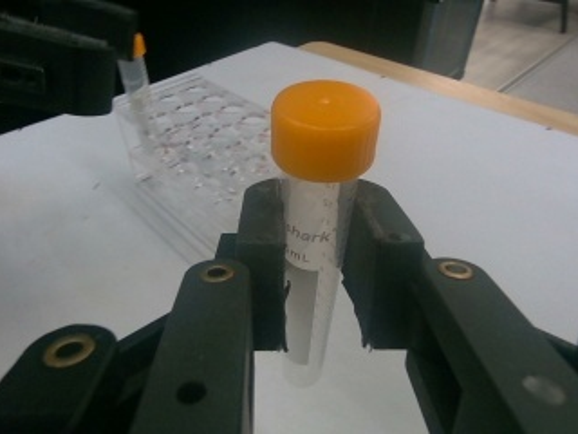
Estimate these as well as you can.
1. What's the depth of the spot at pixel x=531, y=411 in this frame?
Roughly 4.4 centimeters from the viewpoint.
2. Which is further off, the spot at pixel x=121, y=196 or the spot at pixel x=73, y=44?
The spot at pixel x=121, y=196.
3. Along the viewing direction, how far away is the spot at pixel x=138, y=129?
Roughly 28.8 centimeters.
4. Find the distance between the spot at pixel x=445, y=306 and the camera.
The camera is 6.4 centimeters from the spot at pixel x=445, y=306.
5. What distance is the spot at pixel x=573, y=60 from the camera at?
It's 245.4 centimeters away.
6. What distance is the spot at pixel x=2, y=141 from the camera at?
38.9 centimeters, roughly.
7. Compute the norm of the vector from the spot at pixel x=445, y=306 to the spot at pixel x=73, y=44.
approx 13.0 centimeters
